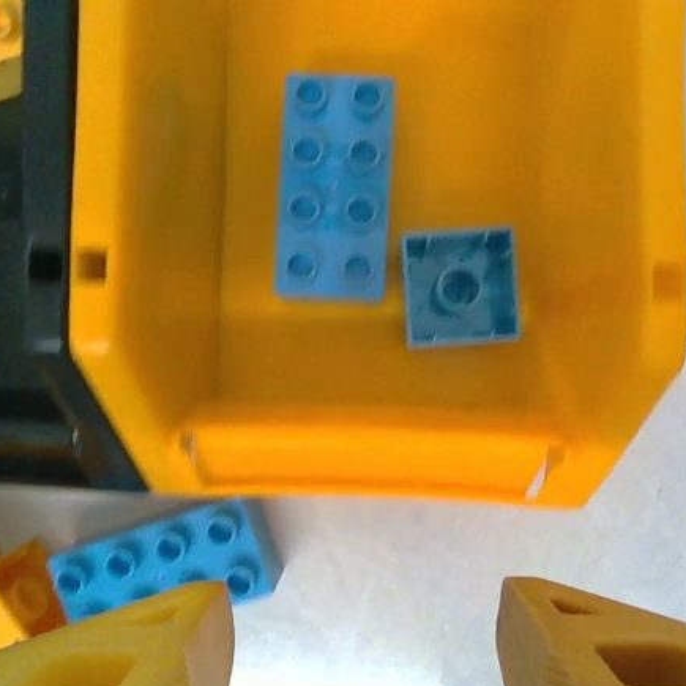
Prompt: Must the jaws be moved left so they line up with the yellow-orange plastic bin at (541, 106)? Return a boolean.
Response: False

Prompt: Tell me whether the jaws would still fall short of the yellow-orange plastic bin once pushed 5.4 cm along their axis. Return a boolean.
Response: True

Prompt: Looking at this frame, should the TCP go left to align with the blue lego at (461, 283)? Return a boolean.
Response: False

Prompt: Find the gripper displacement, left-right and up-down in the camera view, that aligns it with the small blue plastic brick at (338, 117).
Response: Left: 0.6 cm, up: 6.2 cm.

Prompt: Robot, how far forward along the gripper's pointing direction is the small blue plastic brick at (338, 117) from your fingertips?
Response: 11.9 cm.

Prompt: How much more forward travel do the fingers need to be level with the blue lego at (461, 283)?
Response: 10.2 cm.

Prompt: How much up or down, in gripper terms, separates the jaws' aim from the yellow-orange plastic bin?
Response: Up: 6.5 cm.

